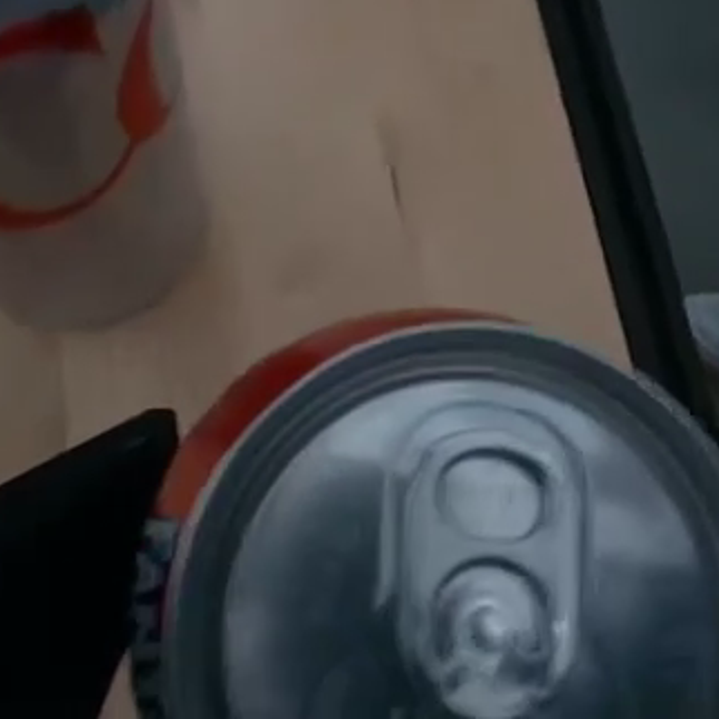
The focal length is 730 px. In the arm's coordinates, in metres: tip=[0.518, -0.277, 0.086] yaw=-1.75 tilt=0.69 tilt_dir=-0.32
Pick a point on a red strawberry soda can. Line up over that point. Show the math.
Red strawberry soda can: at (463, 519)
Spot straight below the gripper: (422, 449)
Error right in the picture ≈ -0.005 m, after correcting for the viewing angle (in raw pixels, the point is right of the landing spot)
Error up in the picture ≈ -0.013 m
Picture right, in the arm's axes = (cos(yaw), sin(yaw)) = (cos(-1.75), sin(-1.75)) = (-0.178, -0.984)
Picture up, in the arm's axes = (-sin(yaw), cos(yaw)) = (0.984, -0.178)
Move = error right * picture right + error up * picture up = -0.005 * (-0.178, -0.984) + (-0.013) * (0.984, -0.178) = (-0.012, 0.007) m
Target = tip + move = (0.518, -0.277) + (-0.012, 0.007) = (0.506, -0.270) m
Distance to move = sqrt((-0.012)^2 + 0.007^2) = 0.014 m
Lined up to begin with (within 0.02 m)? 0.014 < 0.02, so yes
